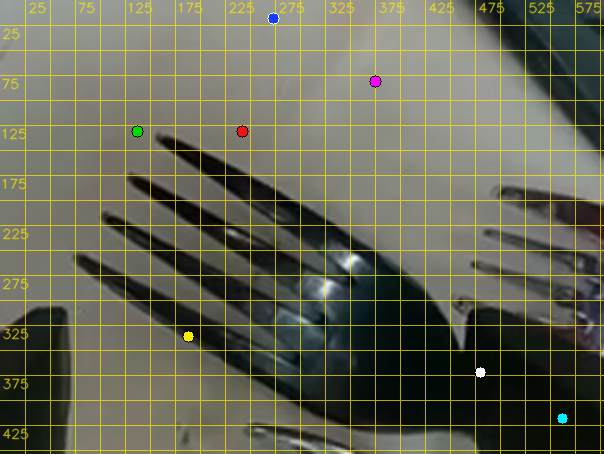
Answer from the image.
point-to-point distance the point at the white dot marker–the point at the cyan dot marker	0.8 in
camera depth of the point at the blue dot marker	4.7 in
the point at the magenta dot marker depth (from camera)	4.9 in
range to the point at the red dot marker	4.7 in
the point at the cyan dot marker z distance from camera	3.4 in
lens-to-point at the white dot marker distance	4.2 in
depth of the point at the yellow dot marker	4.7 in
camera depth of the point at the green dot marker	4.5 in
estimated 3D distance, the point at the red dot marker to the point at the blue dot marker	0.6 in
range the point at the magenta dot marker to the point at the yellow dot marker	1.7 in
